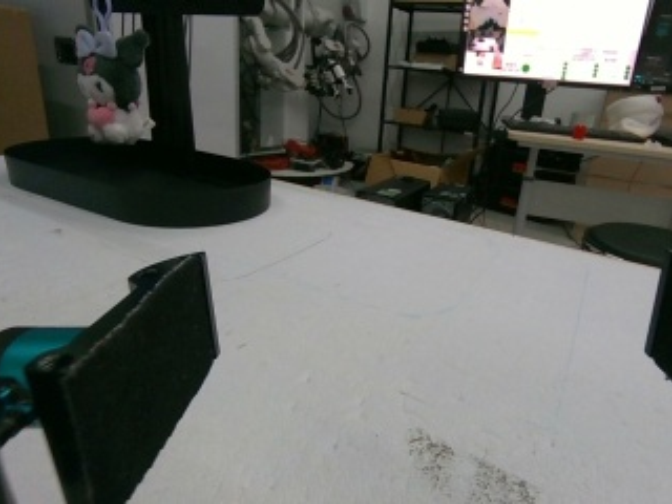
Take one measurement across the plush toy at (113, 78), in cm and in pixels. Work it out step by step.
Actual span ≈ 11.1 cm
Opposite edges: (112, 37), (117, 144)
Span in the image = √((117 - 112)² + (144 - 37)²) = 107 px
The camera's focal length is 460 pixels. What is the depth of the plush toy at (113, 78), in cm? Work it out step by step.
Depth = focal length · actual span / span in the image = 460 · 11.1 / 107 = 47.7 cm
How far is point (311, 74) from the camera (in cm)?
305.3
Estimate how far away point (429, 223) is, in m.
0.446
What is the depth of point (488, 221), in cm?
269.6
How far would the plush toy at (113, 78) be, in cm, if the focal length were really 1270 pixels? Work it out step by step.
Depth = focal length · actual span / span in the image = 1270 · 11.1 / 107 = 131.7 cm
